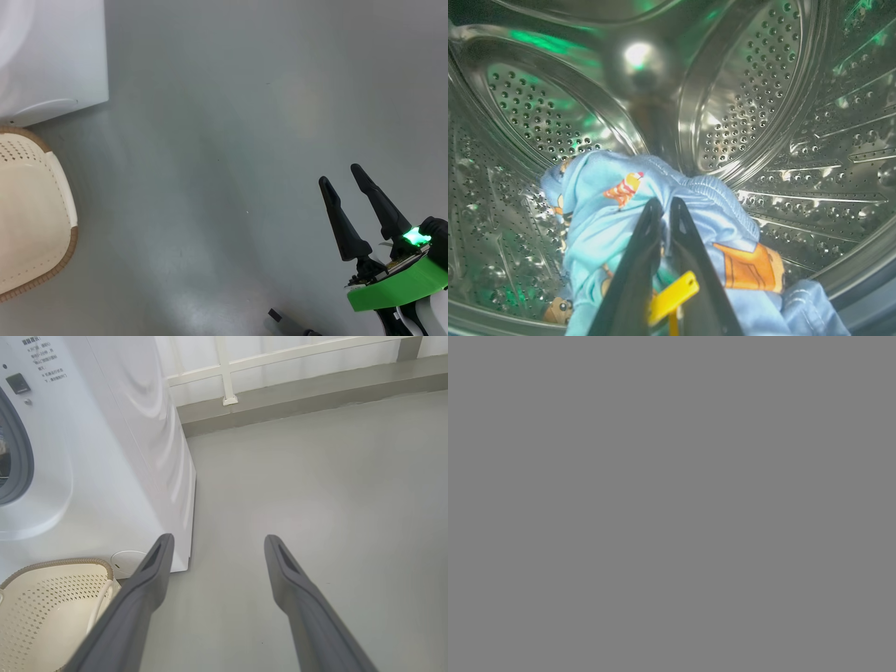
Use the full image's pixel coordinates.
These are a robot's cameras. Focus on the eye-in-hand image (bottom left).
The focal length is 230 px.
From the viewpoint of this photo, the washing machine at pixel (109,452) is 0.296 m away.
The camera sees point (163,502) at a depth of 0.415 m.
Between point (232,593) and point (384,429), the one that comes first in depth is point (232,593).
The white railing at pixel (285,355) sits 0.888 m from the camera.
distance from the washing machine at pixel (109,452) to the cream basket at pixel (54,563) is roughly 0.321 m
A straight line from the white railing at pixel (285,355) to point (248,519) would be 0.708 m long.
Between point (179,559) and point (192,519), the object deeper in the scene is point (192,519).
